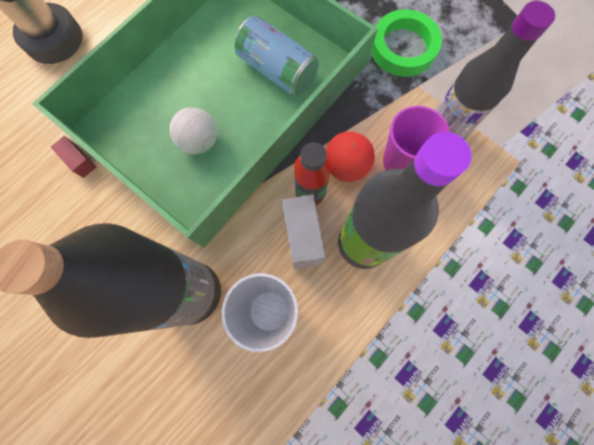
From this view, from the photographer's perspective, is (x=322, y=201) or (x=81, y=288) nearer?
(x=81, y=288)

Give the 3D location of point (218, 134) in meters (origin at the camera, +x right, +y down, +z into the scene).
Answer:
(-0.123, -0.138, 0.552)

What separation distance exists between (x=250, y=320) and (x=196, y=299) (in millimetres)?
109

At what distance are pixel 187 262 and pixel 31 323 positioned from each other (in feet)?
0.973

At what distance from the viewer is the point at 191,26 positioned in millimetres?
602

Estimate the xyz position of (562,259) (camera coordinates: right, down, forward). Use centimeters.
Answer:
(98.2, 13.5, 129.8)

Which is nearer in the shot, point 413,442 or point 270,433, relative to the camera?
point 270,433

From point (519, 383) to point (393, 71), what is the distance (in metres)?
1.177

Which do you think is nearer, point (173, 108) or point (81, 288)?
point (81, 288)

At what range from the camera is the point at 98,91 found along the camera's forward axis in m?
0.554

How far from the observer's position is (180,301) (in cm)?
33.8

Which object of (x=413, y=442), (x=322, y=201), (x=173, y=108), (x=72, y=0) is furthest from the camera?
(x=413, y=442)

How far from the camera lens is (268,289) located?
18.52 inches

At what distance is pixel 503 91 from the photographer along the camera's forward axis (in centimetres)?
40.1

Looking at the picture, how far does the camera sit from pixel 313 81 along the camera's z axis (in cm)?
57.3

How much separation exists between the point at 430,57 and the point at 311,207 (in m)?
0.324

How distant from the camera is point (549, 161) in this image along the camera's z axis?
1392 mm

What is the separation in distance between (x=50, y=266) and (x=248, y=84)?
17.82 inches

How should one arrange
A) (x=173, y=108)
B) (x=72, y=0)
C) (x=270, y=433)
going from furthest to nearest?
(x=72, y=0) → (x=173, y=108) → (x=270, y=433)

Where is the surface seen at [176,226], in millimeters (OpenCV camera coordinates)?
(-151, 5, 442)

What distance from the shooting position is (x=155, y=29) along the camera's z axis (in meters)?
0.565

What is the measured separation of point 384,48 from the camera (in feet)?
1.841

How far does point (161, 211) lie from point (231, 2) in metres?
0.410
